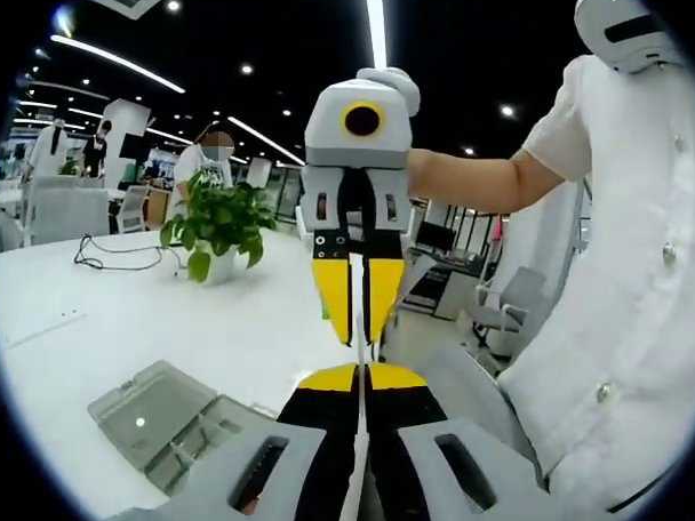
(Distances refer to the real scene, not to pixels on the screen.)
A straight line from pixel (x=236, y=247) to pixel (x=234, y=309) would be 0.7 feet long.
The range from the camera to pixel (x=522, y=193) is 1.0 feet.
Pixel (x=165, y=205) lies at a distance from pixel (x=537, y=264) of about 18.3 feet.
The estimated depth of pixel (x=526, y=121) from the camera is 7.4 feet.
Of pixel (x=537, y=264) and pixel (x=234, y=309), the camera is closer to pixel (x=234, y=309).
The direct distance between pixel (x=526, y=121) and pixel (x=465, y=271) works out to 7.8 feet.
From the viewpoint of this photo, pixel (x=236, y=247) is 2.2 feet away.
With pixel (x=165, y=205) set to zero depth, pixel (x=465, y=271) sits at -2.5 feet.
